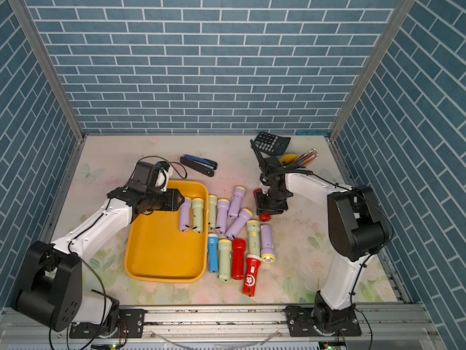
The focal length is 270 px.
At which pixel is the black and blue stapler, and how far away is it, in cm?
(206, 166), 110.1 cm
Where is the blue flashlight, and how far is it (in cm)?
(213, 239), 88.1 cm
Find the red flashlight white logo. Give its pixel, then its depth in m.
(253, 264), 0.831 m
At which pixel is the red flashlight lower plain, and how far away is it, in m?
(238, 252), 0.860 m
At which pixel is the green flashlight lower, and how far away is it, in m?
(224, 245), 0.855 m
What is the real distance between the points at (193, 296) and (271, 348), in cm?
24.6
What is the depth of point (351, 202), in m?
0.567
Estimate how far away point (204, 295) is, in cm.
80.5
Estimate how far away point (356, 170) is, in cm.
111.6
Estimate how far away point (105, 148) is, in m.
1.199
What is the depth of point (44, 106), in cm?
99.9
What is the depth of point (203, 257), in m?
0.814
